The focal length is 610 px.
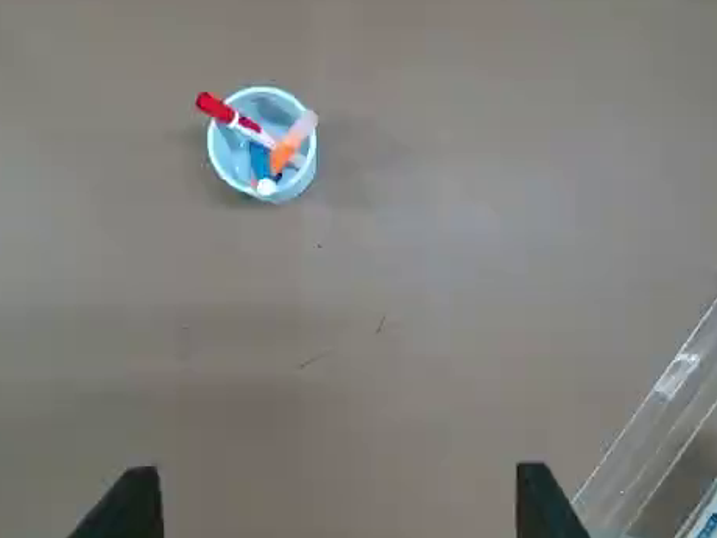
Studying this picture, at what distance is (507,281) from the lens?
59.8cm

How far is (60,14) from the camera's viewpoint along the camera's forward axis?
23.64 inches

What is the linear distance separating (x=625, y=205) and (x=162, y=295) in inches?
18.52

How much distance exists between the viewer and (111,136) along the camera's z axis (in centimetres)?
60.1

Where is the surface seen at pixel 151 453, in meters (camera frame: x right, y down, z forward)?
(-0.202, 0.180, 0.601)

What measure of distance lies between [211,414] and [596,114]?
0.487 m

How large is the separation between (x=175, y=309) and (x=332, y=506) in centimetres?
24.8

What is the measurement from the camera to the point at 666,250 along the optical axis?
1.958 feet

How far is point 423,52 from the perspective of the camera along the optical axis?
0.598 metres

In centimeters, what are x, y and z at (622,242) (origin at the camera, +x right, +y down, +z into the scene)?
(26.6, -2.7, 59.7)

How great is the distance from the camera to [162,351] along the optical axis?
0.600 metres

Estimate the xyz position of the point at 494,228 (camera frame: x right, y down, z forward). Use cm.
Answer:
(13.6, -4.1, 59.8)

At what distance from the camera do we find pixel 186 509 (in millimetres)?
601

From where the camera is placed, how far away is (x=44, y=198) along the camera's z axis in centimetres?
60.1

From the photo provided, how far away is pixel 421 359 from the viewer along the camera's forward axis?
599mm

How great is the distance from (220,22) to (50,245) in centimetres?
27.8

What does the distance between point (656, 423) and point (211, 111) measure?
51.4cm

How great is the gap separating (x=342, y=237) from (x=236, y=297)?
0.120 m
